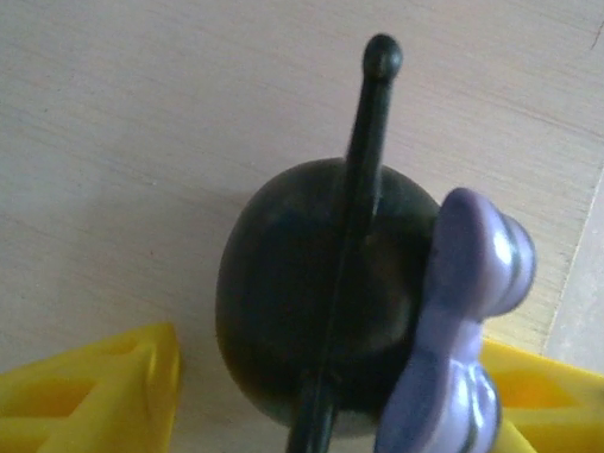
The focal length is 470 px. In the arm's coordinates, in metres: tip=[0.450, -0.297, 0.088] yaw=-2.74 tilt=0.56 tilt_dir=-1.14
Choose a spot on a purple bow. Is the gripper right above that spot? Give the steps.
Purple bow: at (448, 331)
Spot straight below the gripper: (286, 347)
Gap right in the picture ≈ 0.018 m
Gap up in the picture ≈ 0.013 m
Picture right, in the arm's axes = (cos(yaw), sin(yaw)) = (cos(-2.74), sin(-2.74)) = (-0.920, -0.391)
Picture up, in the arm's axes = (-sin(yaw), cos(yaw)) = (0.391, -0.920)
Move = gap right × picture right + gap up × picture up = 0.018 × (-0.920, -0.391) + 0.013 × (0.391, -0.920) = (-0.011, -0.019) m
Goal = tip + move = (0.450, -0.297) + (-0.011, -0.019) = (0.439, -0.316) m
Length of the move = √((-0.011)² + (-0.019)²) = 0.022 m
Lined up (within 0.02 m)? 0.022 ≥ 0.02, so no
